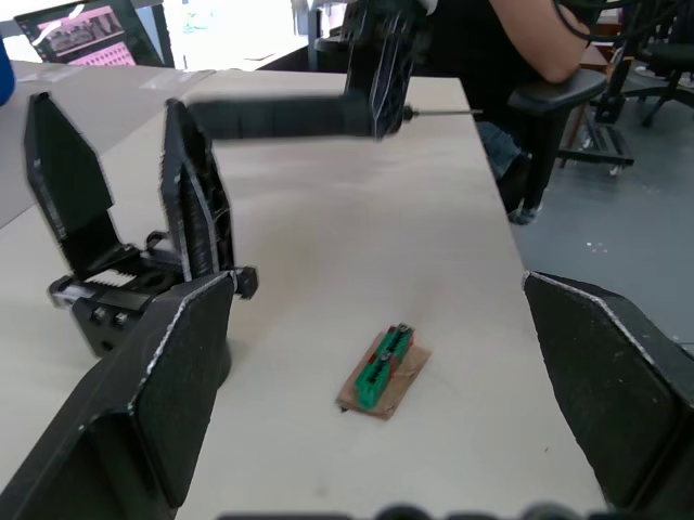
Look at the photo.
(1) How far into the scene is the spot at pixel (38,40), counting from the camera? Give it in centimeters. No need to be exact. Answer in JSON.
Solution: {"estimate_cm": 84}
(2) Could you estimate how far the spot at pixel (357,366) is from the camera? Give it in centimeters. No need to be exact. Answer in JSON.
Solution: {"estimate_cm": 22}
(3) Depth to the spot at pixel (489,265), please. Give it in centimeters. No need to be exact. Answer in JSON.
Solution: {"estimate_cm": 29}
(4) Would the spot at pixel (138,459) be farther from the viewpoint than the spot at pixel (346,402)? Answer in JSON.
Solution: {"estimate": false}
(5) What is the Euclidean distance between the spot at pixel (357,366) and the spot at pixel (440,380)? Give it in centimeters. No need to be exact. Answer in JSON.
Solution: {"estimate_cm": 4}
(6) Measure the straight-line distance from the spot at pixel (346,402) to the spot at pixel (138,459). Give it in centimeters. No need to be exact. Answer in JSON.
Solution: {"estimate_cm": 15}
(7) Give me the depth of the spot at pixel (149,256). Give it in centimeters. No need to be exact. Answer in JSON.
Solution: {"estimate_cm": 20}
